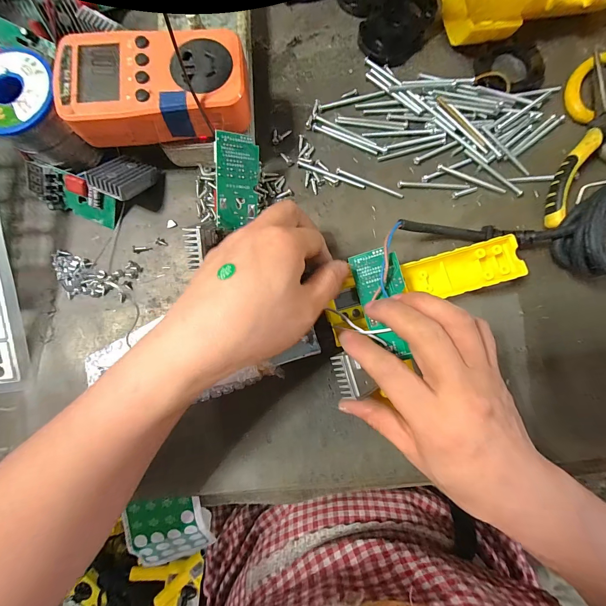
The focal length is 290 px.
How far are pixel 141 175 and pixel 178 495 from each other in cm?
26.0

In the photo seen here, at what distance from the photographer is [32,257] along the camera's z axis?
25.0 centimetres

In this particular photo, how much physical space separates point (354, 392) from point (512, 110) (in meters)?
0.285

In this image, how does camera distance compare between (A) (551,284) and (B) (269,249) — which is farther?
(A) (551,284)

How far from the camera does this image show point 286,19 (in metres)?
0.284

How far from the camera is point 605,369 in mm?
241

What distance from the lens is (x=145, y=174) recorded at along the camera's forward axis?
0.249 metres

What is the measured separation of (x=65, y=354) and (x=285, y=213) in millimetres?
214

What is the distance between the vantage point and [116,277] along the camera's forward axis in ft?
0.817

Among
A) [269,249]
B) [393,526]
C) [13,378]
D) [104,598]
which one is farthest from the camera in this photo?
[104,598]

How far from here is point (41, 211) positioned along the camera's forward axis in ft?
0.841

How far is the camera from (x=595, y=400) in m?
0.238

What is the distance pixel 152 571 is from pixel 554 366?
43.98 inches

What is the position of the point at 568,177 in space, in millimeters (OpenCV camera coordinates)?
(218, -103, 242)

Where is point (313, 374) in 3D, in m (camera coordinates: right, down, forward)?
(0.009, 0.059, 0.242)

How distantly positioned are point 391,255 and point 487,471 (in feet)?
0.450

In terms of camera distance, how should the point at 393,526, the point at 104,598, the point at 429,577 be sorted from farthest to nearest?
the point at 104,598 > the point at 393,526 > the point at 429,577

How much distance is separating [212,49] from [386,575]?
0.388m

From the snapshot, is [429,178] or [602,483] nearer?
[429,178]

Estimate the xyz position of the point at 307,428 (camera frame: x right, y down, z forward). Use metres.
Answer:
(0.004, 0.100, 0.235)

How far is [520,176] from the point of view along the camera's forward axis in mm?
262

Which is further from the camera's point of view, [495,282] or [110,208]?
[110,208]

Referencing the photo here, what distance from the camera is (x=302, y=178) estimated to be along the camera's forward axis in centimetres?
26.0
